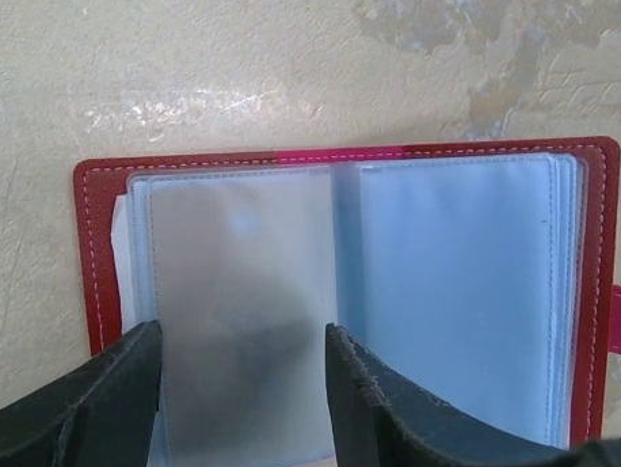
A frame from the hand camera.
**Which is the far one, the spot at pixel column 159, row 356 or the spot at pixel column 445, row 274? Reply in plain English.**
the spot at pixel column 445, row 274

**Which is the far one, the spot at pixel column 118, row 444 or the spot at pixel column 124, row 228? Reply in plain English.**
the spot at pixel column 124, row 228

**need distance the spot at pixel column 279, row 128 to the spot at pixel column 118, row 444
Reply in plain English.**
10.0 cm or so.

